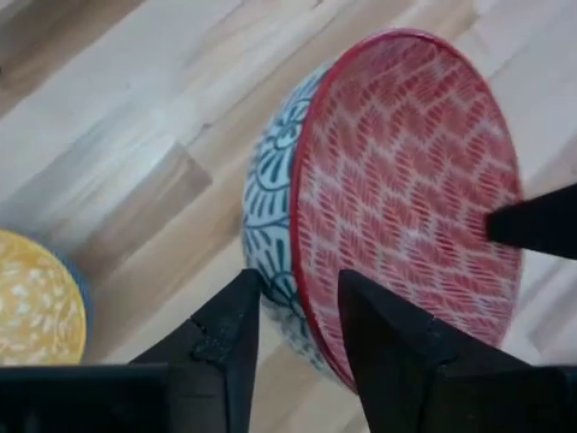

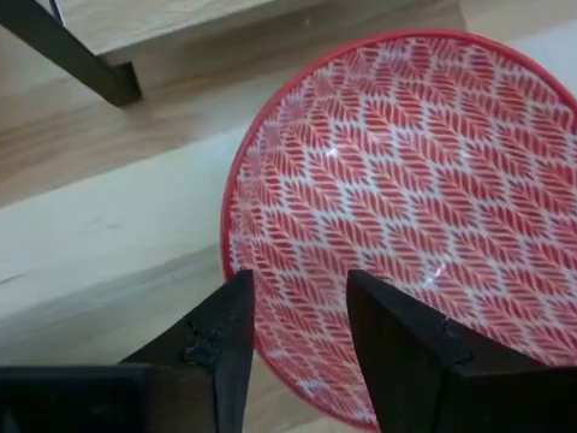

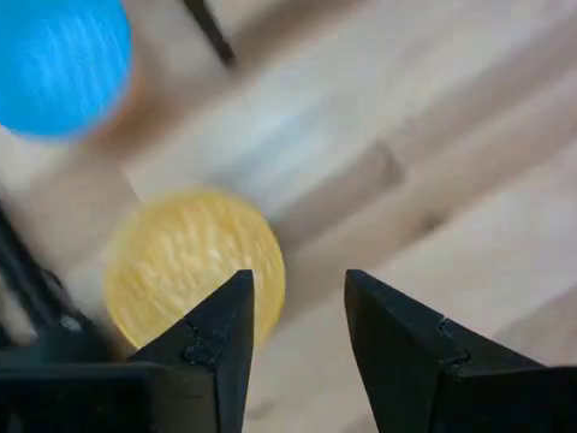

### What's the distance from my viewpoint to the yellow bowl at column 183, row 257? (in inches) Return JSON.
{"result_in": 11.5}

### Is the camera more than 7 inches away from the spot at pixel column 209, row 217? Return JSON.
{"result": true}

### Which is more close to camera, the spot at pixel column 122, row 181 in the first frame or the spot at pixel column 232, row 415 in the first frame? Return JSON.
{"result": "spot at pixel column 232, row 415 in the first frame"}

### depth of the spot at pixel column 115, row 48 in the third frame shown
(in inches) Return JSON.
{"result_in": 10.2}

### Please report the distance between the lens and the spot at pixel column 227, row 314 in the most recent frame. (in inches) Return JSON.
{"result_in": 3.0}

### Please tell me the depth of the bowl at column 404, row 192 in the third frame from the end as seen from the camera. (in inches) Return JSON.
{"result_in": 6.6}

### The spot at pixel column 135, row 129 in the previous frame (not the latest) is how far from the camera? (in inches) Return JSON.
{"result_in": 6.5}

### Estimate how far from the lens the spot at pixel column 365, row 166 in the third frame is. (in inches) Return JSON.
{"result_in": 12.2}

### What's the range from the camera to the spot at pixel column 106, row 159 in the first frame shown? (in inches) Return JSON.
{"result_in": 11.0}

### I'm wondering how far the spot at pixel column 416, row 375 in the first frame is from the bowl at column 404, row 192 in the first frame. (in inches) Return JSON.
{"result_in": 4.5}

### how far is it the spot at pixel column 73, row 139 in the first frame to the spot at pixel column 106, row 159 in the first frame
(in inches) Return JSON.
{"result_in": 1.1}

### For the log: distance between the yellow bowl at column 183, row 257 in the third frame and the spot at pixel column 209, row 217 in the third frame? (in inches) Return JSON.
{"result_in": 1.7}

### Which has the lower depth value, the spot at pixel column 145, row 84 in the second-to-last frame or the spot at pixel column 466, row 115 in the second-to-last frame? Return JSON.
{"result": "spot at pixel column 466, row 115 in the second-to-last frame"}

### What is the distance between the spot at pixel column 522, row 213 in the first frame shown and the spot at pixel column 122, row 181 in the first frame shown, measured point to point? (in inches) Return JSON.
{"result_in": 9.8}

